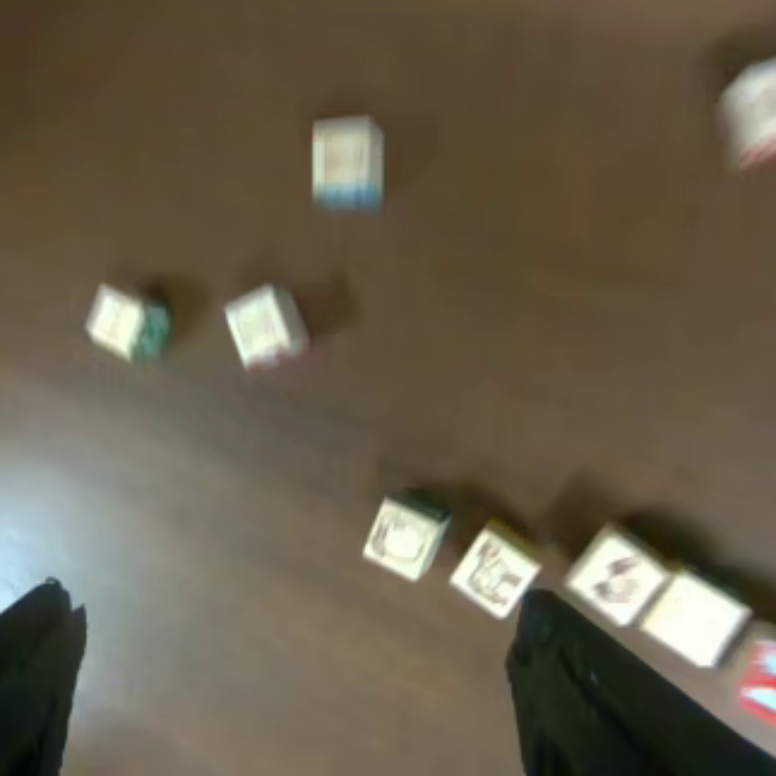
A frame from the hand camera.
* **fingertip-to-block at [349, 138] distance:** 33.4 cm.
